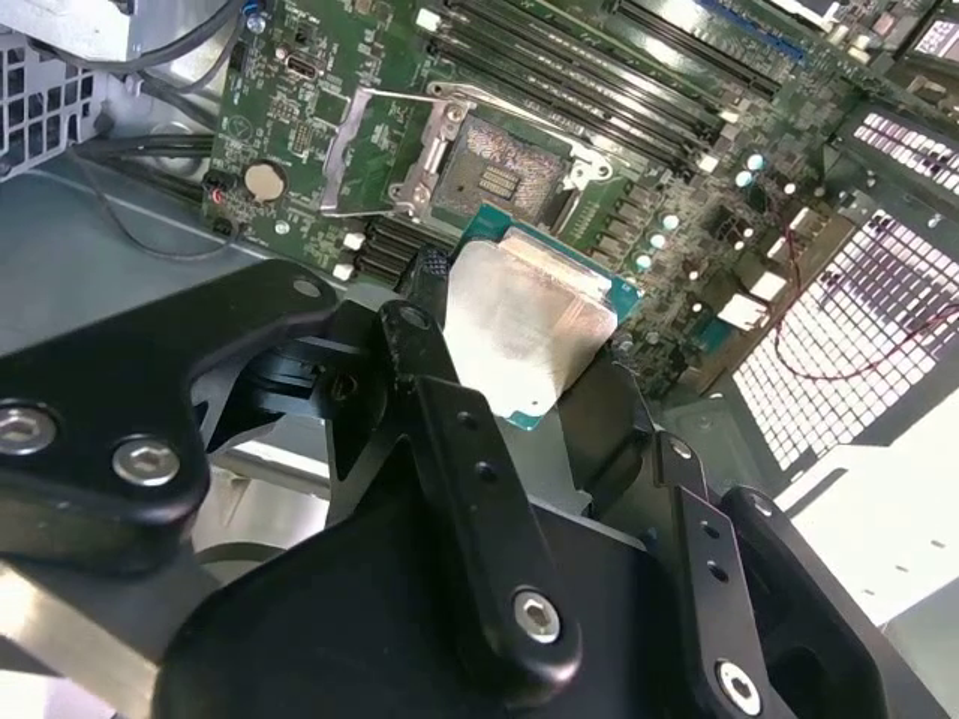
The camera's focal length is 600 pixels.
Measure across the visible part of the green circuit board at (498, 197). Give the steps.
True size: about 32.9 cm
Endpoints: (209, 197), (832, 197)
Apparent size = 832 - 209 = 623 px
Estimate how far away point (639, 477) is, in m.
0.111
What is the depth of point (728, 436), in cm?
30.9
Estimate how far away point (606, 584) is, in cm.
7.9
